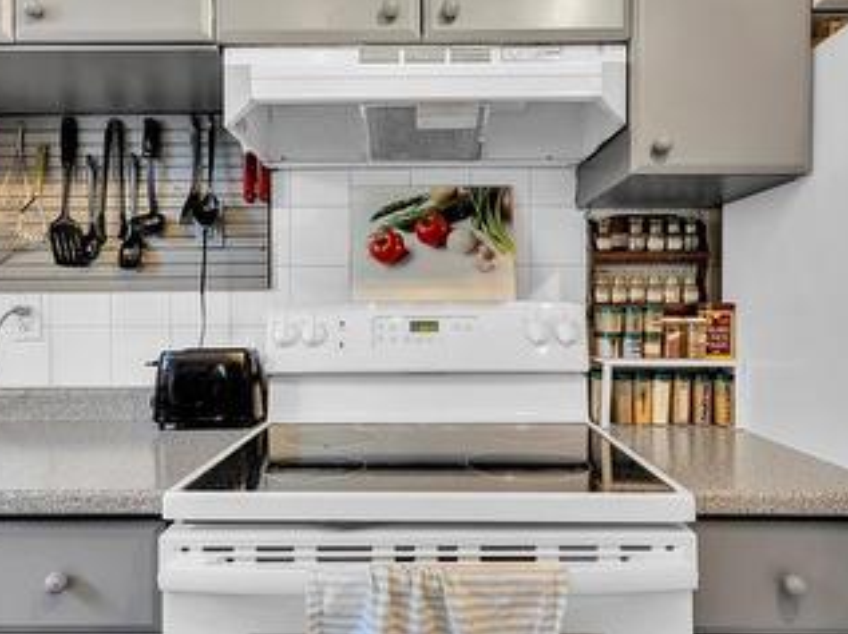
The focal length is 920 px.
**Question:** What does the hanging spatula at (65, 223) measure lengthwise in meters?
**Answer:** Approximately 0.32 metres

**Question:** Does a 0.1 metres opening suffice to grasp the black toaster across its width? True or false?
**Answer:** False

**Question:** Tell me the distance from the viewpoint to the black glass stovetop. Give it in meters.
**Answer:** Approximately 1.58 metres

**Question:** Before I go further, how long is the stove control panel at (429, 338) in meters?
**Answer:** Approximately 0.66 metres

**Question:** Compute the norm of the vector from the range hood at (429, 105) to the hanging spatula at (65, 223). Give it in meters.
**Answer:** Approximately 0.87 metres

